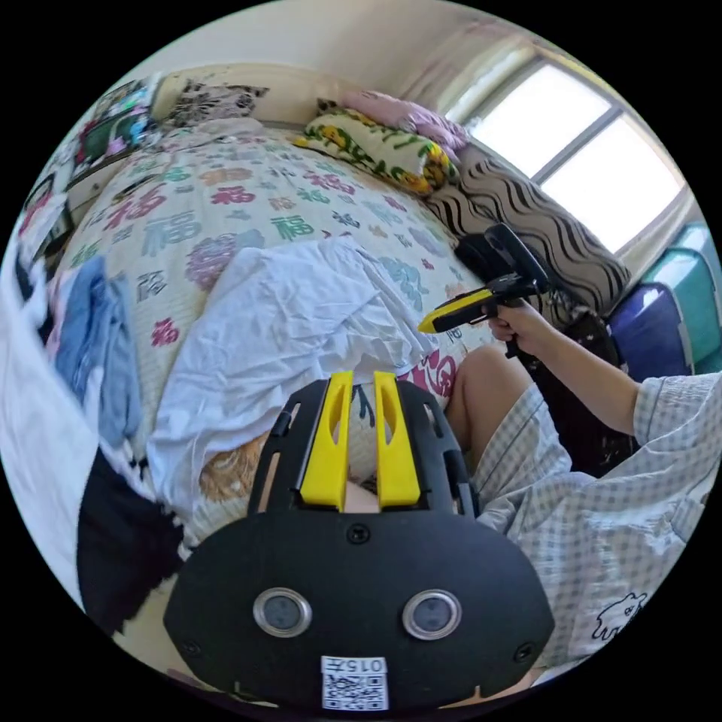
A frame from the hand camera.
Judging by depth only, is point <509, 447> nearer to the viewer than point <398, 232>?
Yes
Range to point <498, 514>? No need to be exact. Reply in plain English.
It's 338 millimetres away.
Find out if point <217, 218> is farther than 850 millimetres from the camera
No
